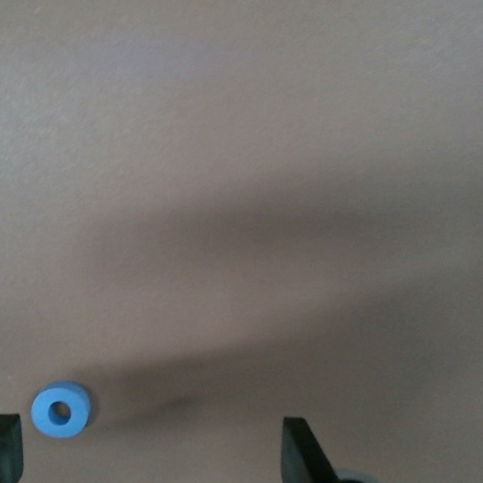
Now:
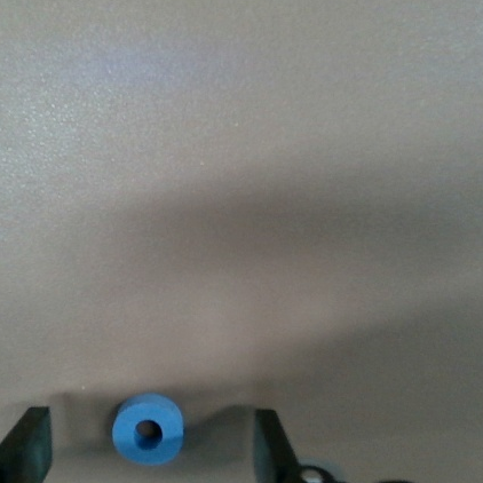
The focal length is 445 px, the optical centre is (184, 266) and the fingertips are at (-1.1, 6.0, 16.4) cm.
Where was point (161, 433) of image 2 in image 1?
[70, 412]
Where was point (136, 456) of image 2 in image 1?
[49, 429]
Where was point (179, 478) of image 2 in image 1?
[87, 447]
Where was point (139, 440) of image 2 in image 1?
[52, 416]
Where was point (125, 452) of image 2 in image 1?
[41, 427]
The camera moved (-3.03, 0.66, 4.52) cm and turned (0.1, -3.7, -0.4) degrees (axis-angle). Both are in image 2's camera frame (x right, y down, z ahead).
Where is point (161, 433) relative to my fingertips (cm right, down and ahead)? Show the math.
Match in image 1: (70, 412)
Lens distortion: small
Corrected for the turn = (70, 412) rotated by (-0.1, 3.7, 0.4) degrees = (99, 410)
Disparity in x = 99 - 161 = -62 px
Pixels from centre = 99 - 184 = -85 px
Depth = (focal length × move right - pixels from centre × move ahead) / disparity = (445 × (-3.03) - (-85) × 4.52) / (-62) = (-1348.35 - (-384.2)) / (-62) = -964.15 / (-62) = 15.6 cm
Right of the camera = (x - centre x) × depth / focal length = (161 - 184) × 15.6 / 445 = -0.8 cm
Down from the camera = (y - centre y) × depth / focal length = (433 - 266) × 15.6 / 445 = 5.9 cm
From the fingertips = (right, down, depth) - fingertips = (-0.8, 5.9, 15.6) - (-1.1, 6.0, 16.4) = (0.3, -0.1, -0.8) cm
Would the fingertips close on that exact spot? yes
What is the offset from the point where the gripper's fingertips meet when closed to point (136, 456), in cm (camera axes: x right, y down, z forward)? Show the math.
Match in image 1: (49, 429)
Lens distortion: small
Corrected for the turn = (49, 429) rotated by (-0.1, 3.7, 0.4) degrees = (79, 426)
Disparity in x = 79 - 136 = -57 px
Pixels from centre = 79 - 184 = -105 px
Depth = (focal length × move right - pixels from centre × move ahead) / disparity = (445 × (-3.03) - (-105) × 4.52) / (-57) = (-1348.35 - (-474.6)) / (-57) = -873.75 / (-57) = 15.3 cm
Right of the camera = (x - centre x) × depth / focal length = (136 - 184) × 15.3 / 445 = -1.7 cm
Down from the camera = (y - centre y) × depth / focal length = (456 - 266) × 15.3 / 445 = 6.5 cm
From the fingertips = (right, down, depth) - fingertips = (-1.7, 6.5, 15.3) - (-1.1, 6.0, 16.4) = (-0.6, 0.5, -1.1) cm
Would the fingertips close on that exact spot? yes
